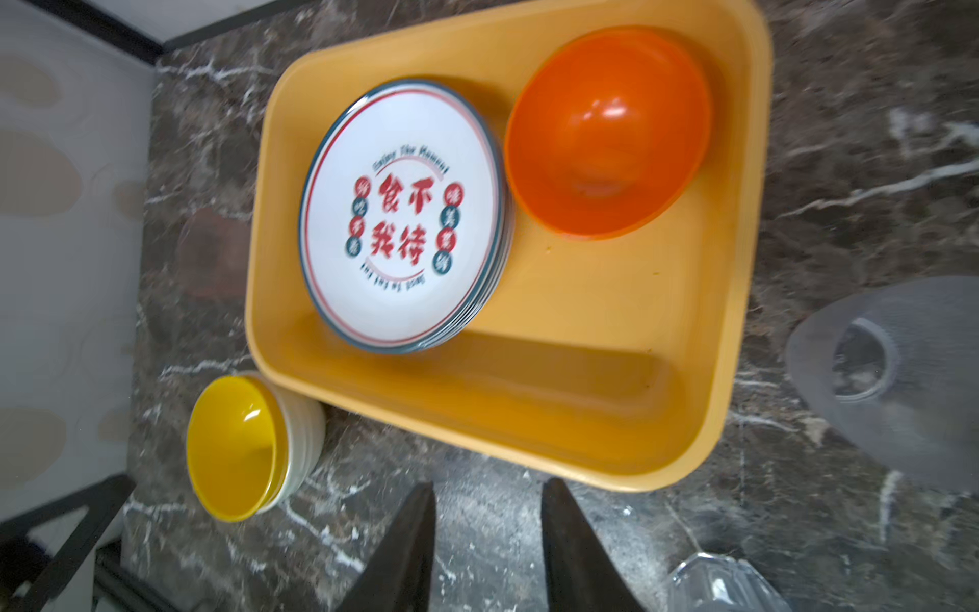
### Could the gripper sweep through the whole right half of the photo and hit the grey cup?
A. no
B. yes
B. yes

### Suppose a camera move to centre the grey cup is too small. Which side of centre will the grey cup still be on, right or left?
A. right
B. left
A. right

